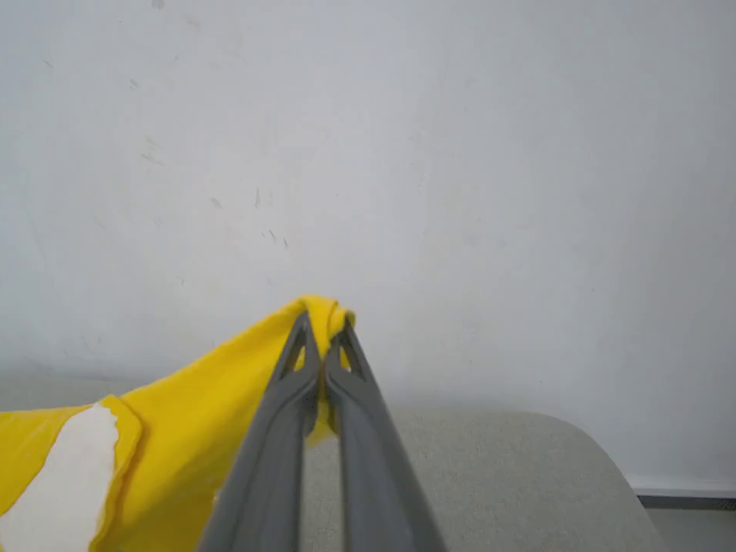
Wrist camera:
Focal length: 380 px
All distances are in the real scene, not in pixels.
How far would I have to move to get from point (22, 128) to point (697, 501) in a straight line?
130.7 cm
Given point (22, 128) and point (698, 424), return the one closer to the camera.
Point (22, 128)
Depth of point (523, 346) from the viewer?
62.8 cm
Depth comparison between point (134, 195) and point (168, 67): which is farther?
Point (134, 195)
